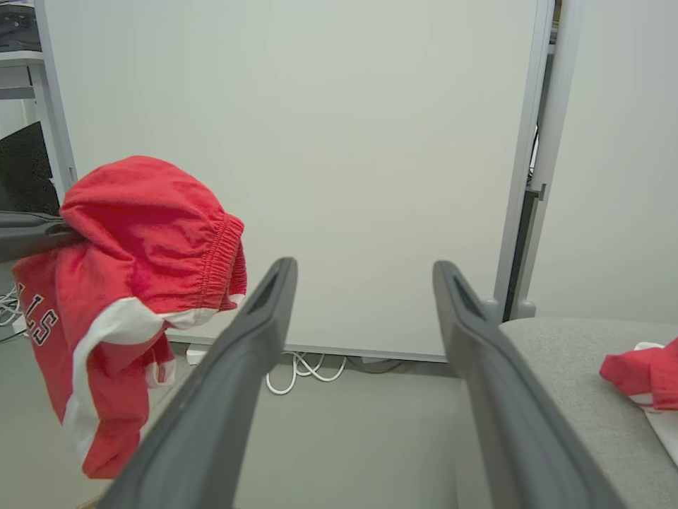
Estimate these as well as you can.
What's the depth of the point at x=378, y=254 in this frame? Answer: 30.3 in
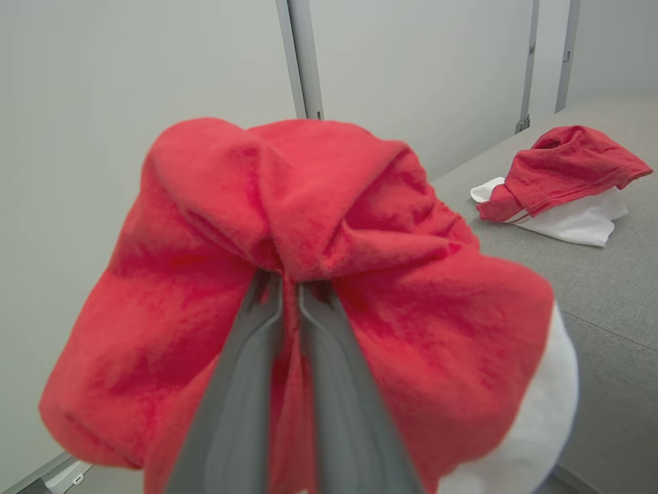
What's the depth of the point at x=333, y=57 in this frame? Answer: 29.2 in
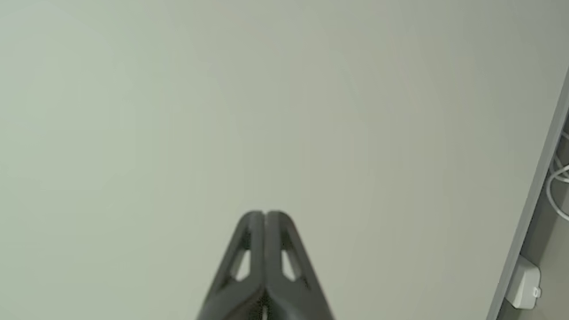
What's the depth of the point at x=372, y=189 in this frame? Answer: 31.3 in
